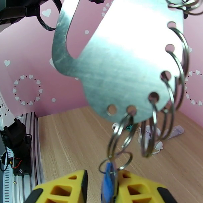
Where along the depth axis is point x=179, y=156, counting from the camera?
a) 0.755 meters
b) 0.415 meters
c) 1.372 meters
b)
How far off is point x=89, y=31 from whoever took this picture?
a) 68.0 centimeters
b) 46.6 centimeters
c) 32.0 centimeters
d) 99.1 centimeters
a)
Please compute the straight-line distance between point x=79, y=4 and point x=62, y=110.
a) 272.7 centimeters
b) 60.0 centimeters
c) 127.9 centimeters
b)
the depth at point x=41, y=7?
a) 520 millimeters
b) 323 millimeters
a)
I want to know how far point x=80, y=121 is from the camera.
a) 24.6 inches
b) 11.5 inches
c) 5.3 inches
a)
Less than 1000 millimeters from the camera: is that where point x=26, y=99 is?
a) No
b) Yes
b)
